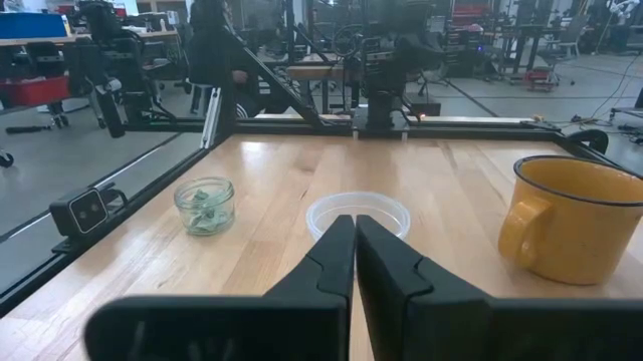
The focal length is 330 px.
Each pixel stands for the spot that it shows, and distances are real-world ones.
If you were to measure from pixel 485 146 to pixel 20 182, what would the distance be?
300.2 centimetres

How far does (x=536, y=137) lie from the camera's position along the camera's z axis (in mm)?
688

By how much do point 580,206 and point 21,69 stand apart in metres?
3.929

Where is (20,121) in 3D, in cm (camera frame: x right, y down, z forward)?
(-312.7, -62.9, 334.9)

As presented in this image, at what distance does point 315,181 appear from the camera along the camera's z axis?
1.750ft

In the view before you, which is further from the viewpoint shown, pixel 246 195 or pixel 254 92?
pixel 254 92

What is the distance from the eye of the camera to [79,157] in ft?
8.945

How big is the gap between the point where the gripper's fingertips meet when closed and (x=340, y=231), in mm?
21

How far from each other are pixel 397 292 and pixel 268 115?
78.9 centimetres

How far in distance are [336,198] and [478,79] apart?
4981mm

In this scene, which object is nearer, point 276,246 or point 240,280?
point 240,280

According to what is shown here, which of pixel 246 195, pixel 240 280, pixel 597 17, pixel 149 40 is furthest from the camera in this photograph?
pixel 597 17

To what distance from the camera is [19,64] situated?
109.97 inches

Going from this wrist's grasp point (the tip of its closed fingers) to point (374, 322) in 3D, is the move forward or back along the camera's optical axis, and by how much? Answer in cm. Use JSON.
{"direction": "back", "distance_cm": 2.9}

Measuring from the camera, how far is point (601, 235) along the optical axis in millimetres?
276

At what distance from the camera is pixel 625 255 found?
13.74 inches

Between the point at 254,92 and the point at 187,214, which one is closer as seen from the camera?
the point at 187,214

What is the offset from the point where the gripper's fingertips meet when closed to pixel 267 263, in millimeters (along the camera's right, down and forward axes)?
(-68, 68, 238)

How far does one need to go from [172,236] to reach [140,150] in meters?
2.862

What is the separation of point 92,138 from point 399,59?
11.634ft

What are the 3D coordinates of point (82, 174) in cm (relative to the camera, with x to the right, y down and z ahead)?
(-178.6, -5.4, 241.3)

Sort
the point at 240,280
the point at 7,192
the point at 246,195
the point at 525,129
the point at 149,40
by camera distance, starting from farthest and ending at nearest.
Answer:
the point at 7,192 > the point at 149,40 > the point at 525,129 > the point at 246,195 > the point at 240,280

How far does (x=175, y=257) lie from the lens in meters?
0.360

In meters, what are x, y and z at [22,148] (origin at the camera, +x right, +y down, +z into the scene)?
(-2.737, -0.306, 2.949)

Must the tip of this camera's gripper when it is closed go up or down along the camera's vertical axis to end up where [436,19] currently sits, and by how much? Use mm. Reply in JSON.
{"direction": "up", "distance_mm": 297}

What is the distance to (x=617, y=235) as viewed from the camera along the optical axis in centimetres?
27.6

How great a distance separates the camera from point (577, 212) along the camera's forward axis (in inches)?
10.78
